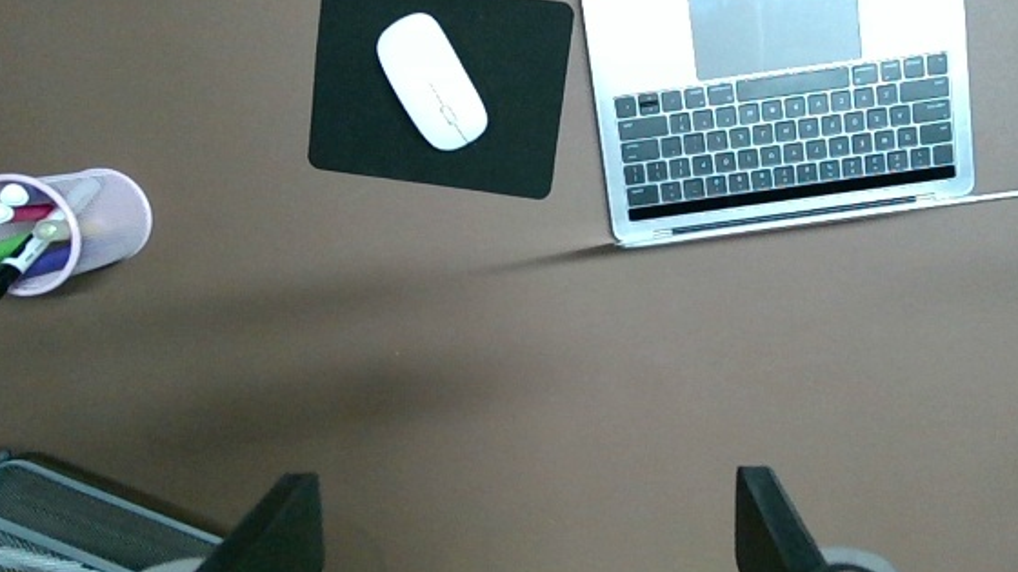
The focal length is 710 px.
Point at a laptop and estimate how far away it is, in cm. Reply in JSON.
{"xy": [782, 93], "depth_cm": 57.0}
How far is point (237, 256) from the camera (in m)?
0.605
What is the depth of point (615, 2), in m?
0.564
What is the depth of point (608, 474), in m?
0.626
